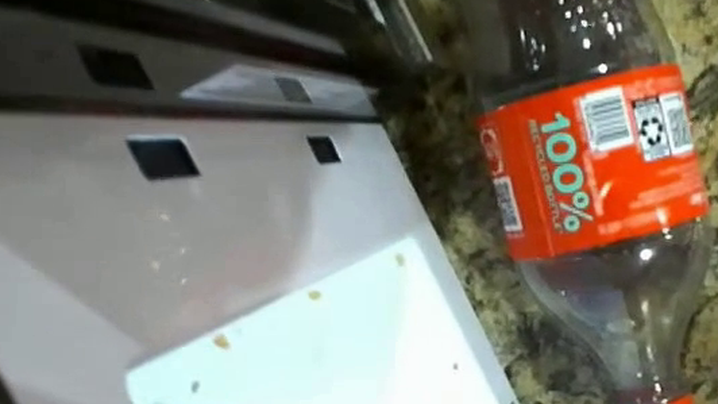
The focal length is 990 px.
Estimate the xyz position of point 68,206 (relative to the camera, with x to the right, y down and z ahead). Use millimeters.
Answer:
(-44, 1, 162)

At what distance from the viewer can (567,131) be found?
31.1 cm

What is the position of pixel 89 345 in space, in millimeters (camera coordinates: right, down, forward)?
(-39, 21, 151)

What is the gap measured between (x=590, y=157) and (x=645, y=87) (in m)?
0.03

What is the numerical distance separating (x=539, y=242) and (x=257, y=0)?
6.20 inches

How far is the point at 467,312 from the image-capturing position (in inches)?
14.12

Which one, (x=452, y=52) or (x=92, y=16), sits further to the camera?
(x=452, y=52)

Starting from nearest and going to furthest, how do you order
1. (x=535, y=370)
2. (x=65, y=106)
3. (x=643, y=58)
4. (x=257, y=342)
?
1. (x=65, y=106)
2. (x=257, y=342)
3. (x=643, y=58)
4. (x=535, y=370)

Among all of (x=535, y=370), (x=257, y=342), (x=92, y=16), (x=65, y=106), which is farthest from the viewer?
(x=535, y=370)

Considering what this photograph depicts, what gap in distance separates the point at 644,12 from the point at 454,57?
3.53 inches

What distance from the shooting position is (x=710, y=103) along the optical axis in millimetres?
365

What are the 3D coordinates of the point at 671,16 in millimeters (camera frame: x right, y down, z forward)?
(117, -70, 368)

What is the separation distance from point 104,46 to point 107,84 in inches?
0.70

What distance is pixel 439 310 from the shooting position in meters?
0.33

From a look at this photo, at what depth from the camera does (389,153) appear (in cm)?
36.1

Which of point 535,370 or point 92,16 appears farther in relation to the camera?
point 535,370

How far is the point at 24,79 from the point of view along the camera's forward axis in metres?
0.15

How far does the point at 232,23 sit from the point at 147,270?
45mm

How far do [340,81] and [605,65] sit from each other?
9.7 cm

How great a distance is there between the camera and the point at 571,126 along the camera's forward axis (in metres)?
0.31

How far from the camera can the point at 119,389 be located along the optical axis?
0.501 feet

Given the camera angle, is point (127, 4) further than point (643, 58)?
No

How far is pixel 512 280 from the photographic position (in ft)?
1.28
